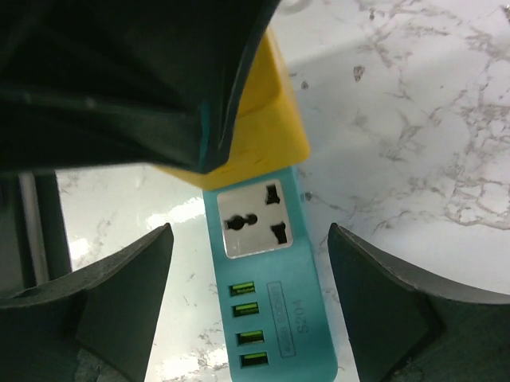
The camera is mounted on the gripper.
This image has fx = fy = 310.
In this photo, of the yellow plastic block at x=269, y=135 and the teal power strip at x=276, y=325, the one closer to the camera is the yellow plastic block.
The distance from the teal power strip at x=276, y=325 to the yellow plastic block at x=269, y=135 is 85 mm.
